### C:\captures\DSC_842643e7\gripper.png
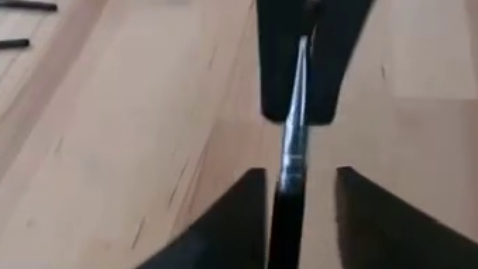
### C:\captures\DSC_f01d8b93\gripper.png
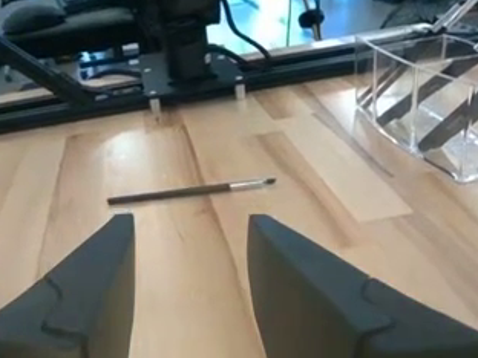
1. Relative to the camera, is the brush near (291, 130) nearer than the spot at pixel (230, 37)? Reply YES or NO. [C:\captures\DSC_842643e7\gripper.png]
YES
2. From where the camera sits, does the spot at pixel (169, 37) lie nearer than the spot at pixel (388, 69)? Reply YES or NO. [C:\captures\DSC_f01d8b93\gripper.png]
NO
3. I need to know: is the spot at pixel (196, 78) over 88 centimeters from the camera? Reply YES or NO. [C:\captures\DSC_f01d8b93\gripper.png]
NO
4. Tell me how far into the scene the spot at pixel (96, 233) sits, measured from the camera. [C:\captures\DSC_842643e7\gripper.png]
It's 22.0 centimeters away.
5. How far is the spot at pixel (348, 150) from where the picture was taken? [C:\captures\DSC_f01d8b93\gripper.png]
Its depth is about 47.1 centimeters.
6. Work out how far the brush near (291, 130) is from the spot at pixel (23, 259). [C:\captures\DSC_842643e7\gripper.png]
I get 18.0 centimeters.
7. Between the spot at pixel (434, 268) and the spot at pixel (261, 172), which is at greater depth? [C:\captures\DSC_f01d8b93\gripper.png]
I think the spot at pixel (261, 172).
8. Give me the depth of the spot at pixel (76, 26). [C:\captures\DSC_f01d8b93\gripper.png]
The spot at pixel (76, 26) sits about 86.8 centimeters away.
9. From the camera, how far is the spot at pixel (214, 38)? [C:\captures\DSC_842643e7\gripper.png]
Roughly 28.9 centimeters from the viewpoint.
